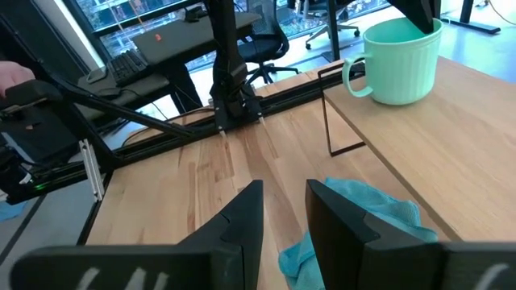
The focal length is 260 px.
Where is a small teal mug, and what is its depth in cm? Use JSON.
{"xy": [400, 55], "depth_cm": 29.6}
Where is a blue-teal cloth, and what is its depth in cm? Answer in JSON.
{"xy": [398, 212], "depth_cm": 36.7}
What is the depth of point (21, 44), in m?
0.493
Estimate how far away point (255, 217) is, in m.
0.073
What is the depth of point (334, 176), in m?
0.485
